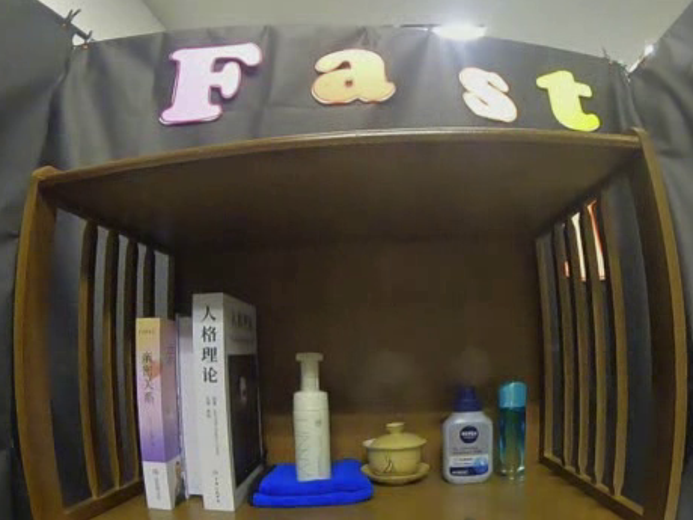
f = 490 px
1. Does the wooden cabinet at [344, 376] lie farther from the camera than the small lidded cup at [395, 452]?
Yes
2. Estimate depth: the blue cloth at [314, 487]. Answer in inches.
18.8
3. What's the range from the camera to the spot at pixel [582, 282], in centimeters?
52.0
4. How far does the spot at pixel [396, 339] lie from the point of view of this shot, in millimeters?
671
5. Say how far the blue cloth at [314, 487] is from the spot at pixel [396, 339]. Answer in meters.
0.269
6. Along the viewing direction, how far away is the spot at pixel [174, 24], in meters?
2.567
